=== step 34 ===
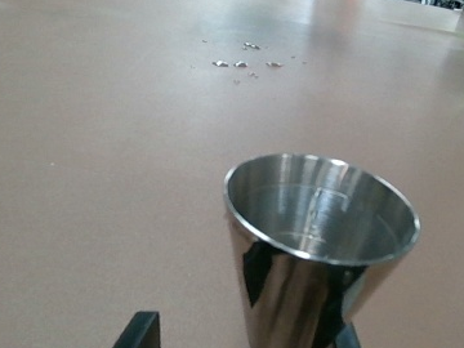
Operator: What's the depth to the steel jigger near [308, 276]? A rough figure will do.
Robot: Looking through the camera, the steel jigger near [308, 276] is about 11 cm away.
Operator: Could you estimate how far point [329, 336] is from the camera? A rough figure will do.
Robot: Seen from the camera, point [329, 336] lies at a depth of 13 cm.
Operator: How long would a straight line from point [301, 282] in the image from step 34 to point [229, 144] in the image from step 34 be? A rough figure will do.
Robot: The distance separating point [301, 282] in the image from step 34 and point [229, 144] in the image from step 34 is roughly 32 cm.
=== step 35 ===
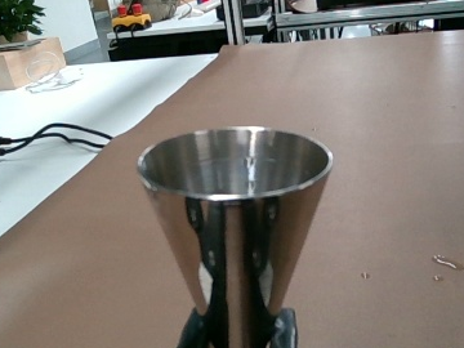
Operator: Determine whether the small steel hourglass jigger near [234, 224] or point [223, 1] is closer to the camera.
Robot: Between the small steel hourglass jigger near [234, 224] and point [223, 1], the lens is nearest to the small steel hourglass jigger near [234, 224].
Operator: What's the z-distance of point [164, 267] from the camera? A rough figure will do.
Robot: The photo places point [164, 267] at a depth of 47 cm.
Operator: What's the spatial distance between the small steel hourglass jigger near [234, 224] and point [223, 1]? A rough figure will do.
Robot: The Euclidean distance from the small steel hourglass jigger near [234, 224] to point [223, 1] measures 146 cm.
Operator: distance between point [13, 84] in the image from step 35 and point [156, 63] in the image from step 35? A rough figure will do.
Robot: The vector from point [13, 84] in the image from step 35 to point [156, 63] in the image from step 35 has a length of 37 cm.
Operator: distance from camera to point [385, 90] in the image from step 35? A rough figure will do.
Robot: Point [385, 90] in the image from step 35 has a depth from the camera of 87 cm.
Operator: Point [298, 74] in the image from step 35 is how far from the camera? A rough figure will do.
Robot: In camera coordinates, point [298, 74] in the image from step 35 has a depth of 106 cm.
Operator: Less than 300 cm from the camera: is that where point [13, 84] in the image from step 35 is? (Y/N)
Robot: Y
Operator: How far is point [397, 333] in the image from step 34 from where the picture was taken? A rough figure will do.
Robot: The distance from the camera to point [397, 333] in the image from step 34 is 25 cm.
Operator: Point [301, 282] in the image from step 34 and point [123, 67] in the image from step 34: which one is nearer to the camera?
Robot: Between point [301, 282] in the image from step 34 and point [123, 67] in the image from step 34, the one more in the foreground is point [301, 282] in the image from step 34.
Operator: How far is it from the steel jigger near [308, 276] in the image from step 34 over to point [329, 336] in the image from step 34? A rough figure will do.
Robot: The 3D distance between the steel jigger near [308, 276] in the image from step 34 and point [329, 336] in the image from step 34 comes to 3 cm.
